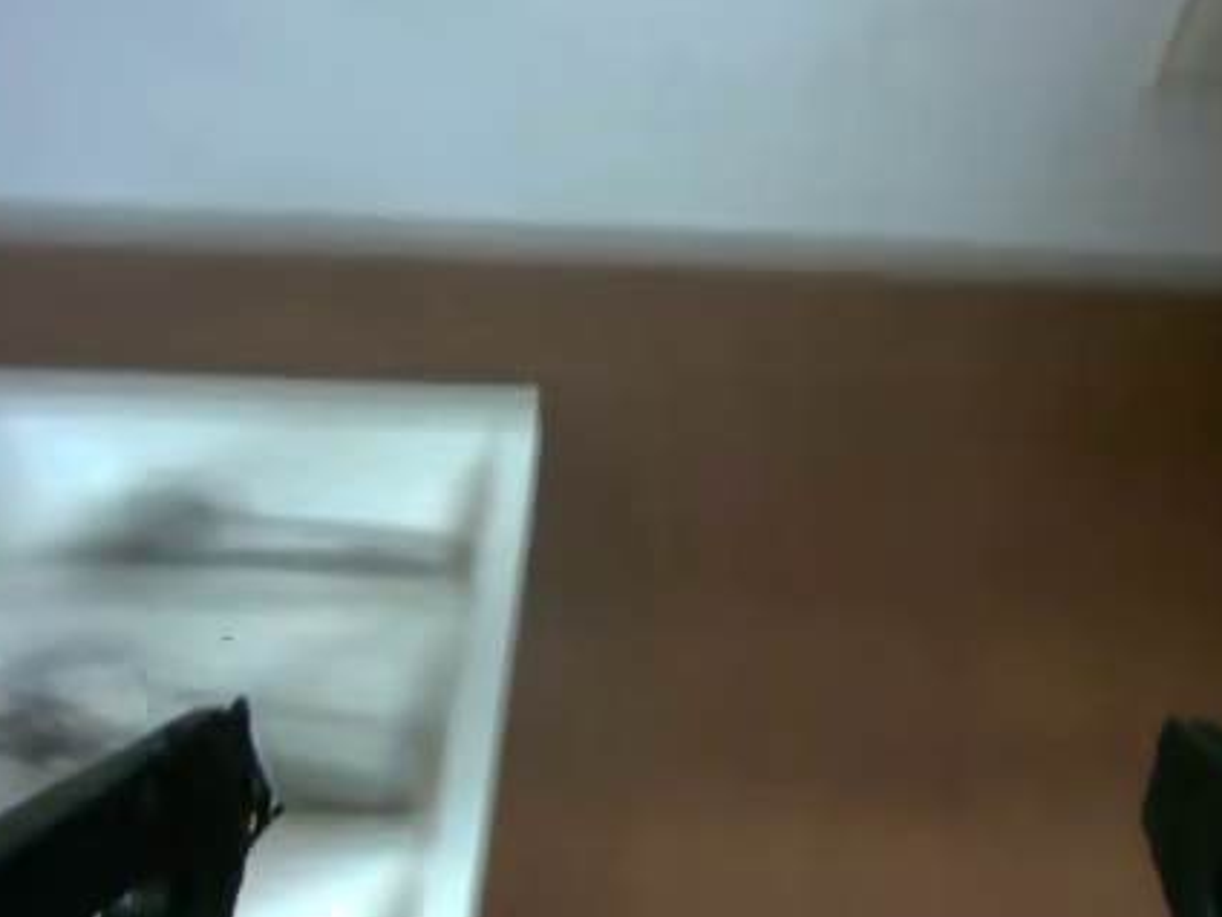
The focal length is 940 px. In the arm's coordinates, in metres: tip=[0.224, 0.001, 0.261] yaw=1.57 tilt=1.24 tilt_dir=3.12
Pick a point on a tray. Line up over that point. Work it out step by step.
Tray: pixel (500, 566)
Where the gripper would land: below the picture
Offset right in the picture ≈ -0.066 m
Offset up in the picture ≈ 0.196 m
Picture right, in the arm's axes = (cos(yaw), sin(yaw)) = (cos(1.57), sin(1.57)) = (0.001, 1.000)
Picture up, in the arm's axes = (-sin(yaw), cos(yaw)) = (-1.000, 0.001)
Move = offset right × picture right + offset up × picture up = -0.066 × (0.001, 1.000) + 0.196 × (-1.000, 0.001) = (-0.196, -0.066) m
Target = tip + move = (0.224, 0.001) + (-0.196, -0.066) = (0.028, -0.065) m
Length of the move = √((-0.196)² + (-0.066)²) = 0.207 m
Lined up before moving (within 0.02 m)? 0.207 ≥ 0.02, so no
